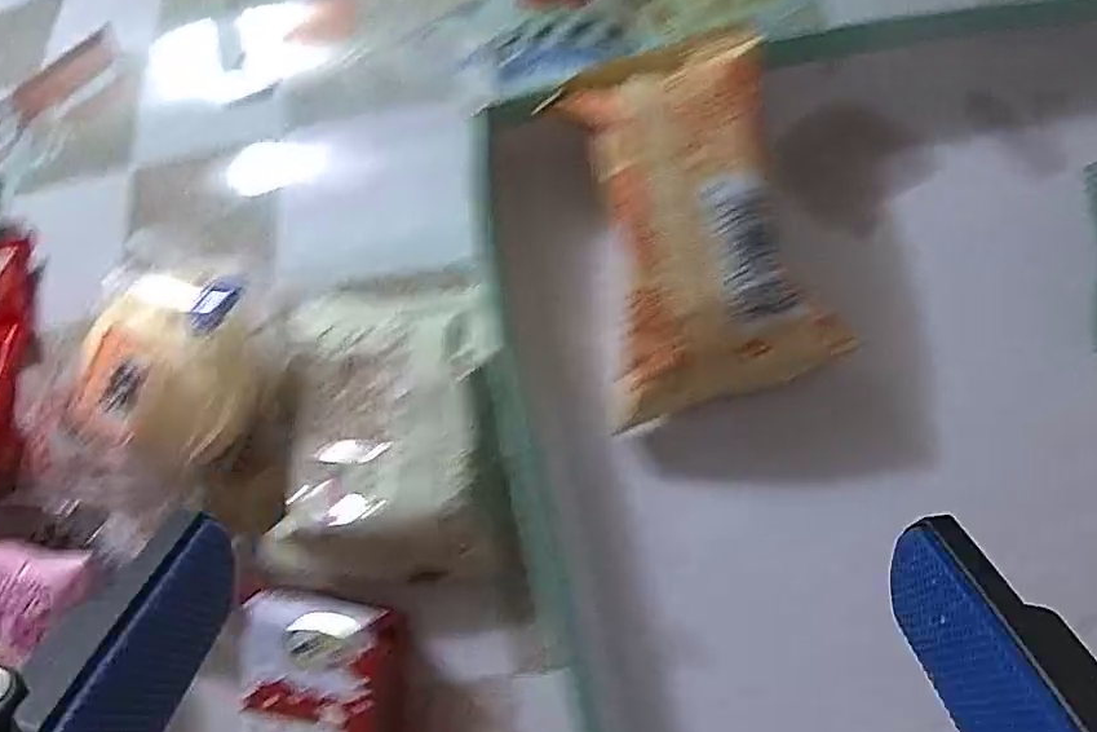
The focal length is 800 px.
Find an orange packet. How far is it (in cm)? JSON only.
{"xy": [717, 314], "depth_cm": 19.3}
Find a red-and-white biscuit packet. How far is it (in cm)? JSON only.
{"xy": [315, 660], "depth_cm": 18.1}
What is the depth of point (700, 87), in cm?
20.7
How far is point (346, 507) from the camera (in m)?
0.20
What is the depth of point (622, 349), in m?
0.23
